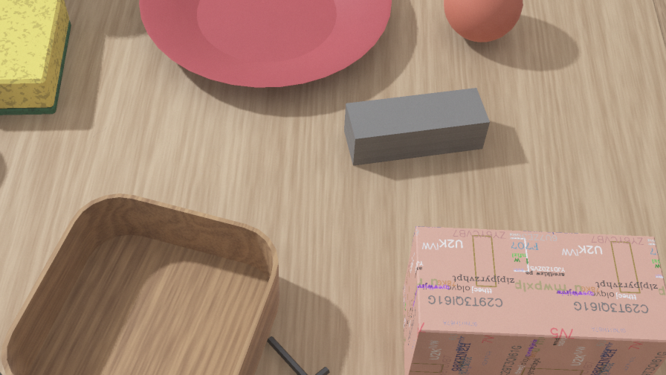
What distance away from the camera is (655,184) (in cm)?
57.1

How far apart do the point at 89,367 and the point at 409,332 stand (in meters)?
0.18

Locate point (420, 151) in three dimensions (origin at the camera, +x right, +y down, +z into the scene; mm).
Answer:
(58, -24, 573)

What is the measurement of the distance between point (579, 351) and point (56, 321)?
28.7 cm

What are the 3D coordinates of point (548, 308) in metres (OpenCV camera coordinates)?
(0.107, 0.060, 0.433)

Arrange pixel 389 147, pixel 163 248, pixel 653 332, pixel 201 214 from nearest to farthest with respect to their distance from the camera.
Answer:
pixel 653 332 < pixel 201 214 < pixel 163 248 < pixel 389 147

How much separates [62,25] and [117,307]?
0.741ft

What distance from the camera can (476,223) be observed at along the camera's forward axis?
21.54 inches

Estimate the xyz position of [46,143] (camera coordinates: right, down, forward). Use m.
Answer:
(-0.189, -0.029, 0.574)

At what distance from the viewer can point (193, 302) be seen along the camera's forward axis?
19.83 inches

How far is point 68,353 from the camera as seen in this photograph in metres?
0.48

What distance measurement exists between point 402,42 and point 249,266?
0.22m

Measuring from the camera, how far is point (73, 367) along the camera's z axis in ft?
1.57

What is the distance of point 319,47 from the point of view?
0.63m

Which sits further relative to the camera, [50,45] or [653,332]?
[50,45]

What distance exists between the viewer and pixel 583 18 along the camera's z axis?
2.178ft

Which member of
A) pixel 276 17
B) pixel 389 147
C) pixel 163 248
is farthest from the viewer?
pixel 276 17

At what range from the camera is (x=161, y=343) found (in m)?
0.49

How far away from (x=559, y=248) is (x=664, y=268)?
0.382 ft

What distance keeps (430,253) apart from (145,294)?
17.1 cm

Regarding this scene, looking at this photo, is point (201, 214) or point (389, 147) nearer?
point (201, 214)

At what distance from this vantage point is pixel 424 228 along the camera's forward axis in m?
0.46
